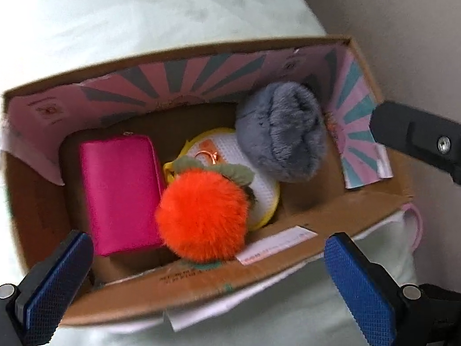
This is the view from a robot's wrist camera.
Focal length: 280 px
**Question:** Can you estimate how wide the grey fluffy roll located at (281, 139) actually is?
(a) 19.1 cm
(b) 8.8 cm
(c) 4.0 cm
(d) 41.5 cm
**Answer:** b

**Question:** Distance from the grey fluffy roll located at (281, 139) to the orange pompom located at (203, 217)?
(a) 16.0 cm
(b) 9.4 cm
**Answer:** b

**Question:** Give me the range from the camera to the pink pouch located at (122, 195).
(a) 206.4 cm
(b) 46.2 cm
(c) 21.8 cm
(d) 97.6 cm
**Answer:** c

